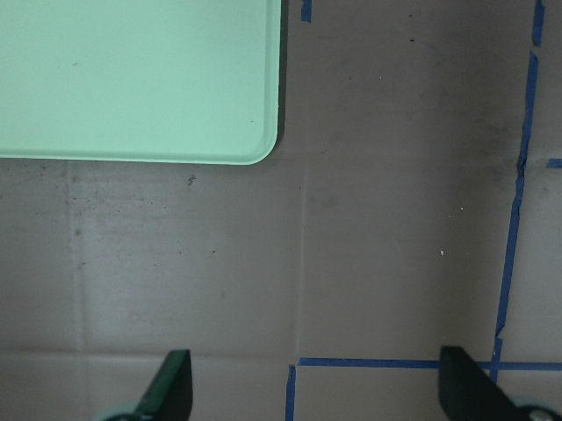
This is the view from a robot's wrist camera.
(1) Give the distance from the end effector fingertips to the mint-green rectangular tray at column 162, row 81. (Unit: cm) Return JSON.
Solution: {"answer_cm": 34.7}
